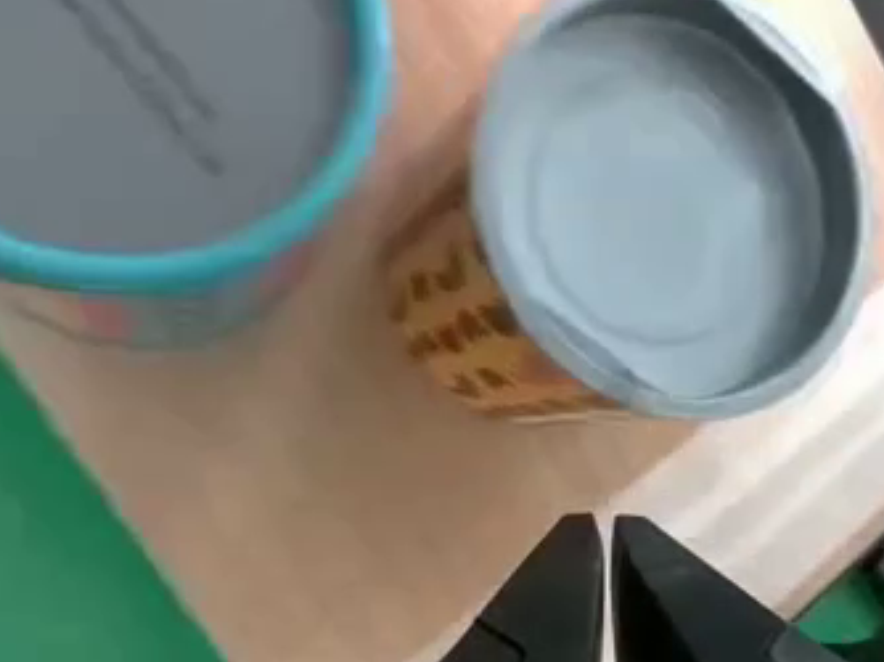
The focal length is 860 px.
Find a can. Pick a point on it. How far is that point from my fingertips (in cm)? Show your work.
Where the fingertips would meet: pixel (622, 562), depth: about 10.9 cm
Can: pixel (631, 266), depth: about 12.1 cm
Ahead = object depth - fingertip depth = 12.1 - 10.9 = 1.2 cm
Right of the fingertips: about 0.2 cm
Down from the fingertips: about -3.9 cm
Total distance = sqrt(ahead^2 + right^2 + down^2) = sqrt(1.2^2 + 0.2^2 + (-3.9)^2) = 4.1 cm
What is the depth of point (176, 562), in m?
0.15
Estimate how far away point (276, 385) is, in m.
0.16
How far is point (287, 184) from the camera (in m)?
0.10
